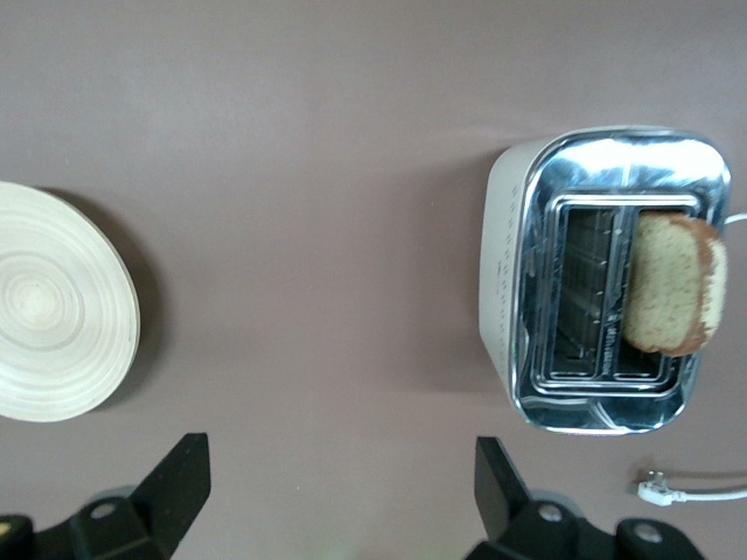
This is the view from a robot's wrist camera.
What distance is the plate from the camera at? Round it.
0.55 m
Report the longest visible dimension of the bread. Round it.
0.10 m
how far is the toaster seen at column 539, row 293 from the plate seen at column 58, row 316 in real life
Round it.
0.55 m
